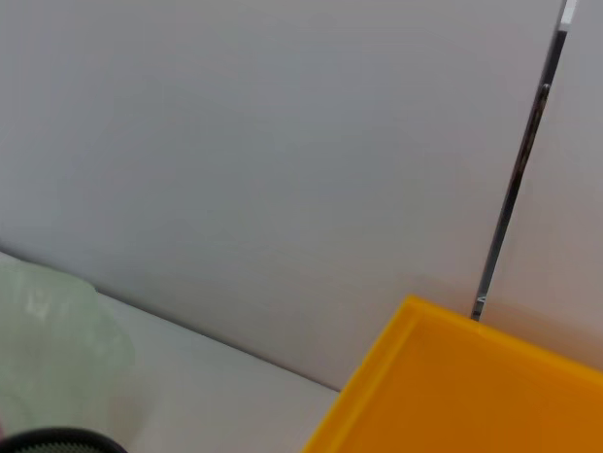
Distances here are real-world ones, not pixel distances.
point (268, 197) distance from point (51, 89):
6.5 in
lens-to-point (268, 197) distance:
13.6 in
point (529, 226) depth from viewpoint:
11.2 in
